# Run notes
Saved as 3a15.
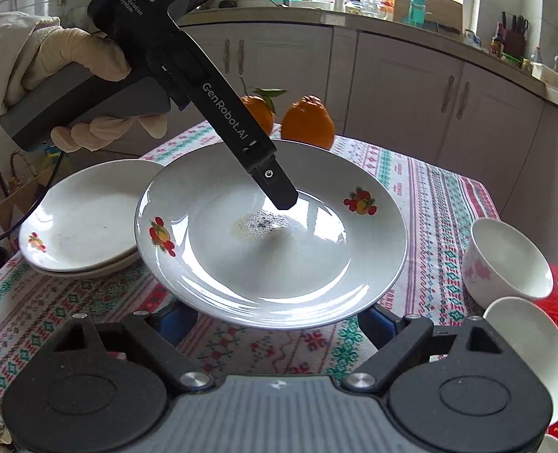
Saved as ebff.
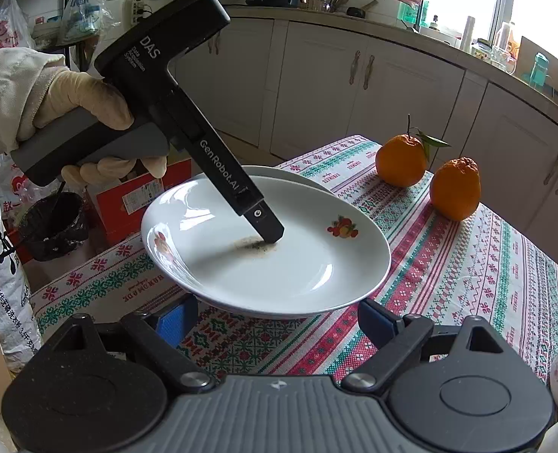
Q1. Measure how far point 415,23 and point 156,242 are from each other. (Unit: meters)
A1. 1.437 m

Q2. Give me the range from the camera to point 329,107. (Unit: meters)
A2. 1.093 m

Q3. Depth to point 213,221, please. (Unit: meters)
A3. 0.208 m

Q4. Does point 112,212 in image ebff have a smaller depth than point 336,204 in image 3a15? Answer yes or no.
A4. no

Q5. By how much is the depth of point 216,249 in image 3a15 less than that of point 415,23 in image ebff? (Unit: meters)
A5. 0.777 m

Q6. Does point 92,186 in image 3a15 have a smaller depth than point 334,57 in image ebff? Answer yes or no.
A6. yes

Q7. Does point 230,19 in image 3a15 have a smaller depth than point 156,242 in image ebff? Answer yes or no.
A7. no

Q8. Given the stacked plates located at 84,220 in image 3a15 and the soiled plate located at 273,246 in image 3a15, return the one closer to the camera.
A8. the soiled plate

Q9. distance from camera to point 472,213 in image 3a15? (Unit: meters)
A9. 0.340 m

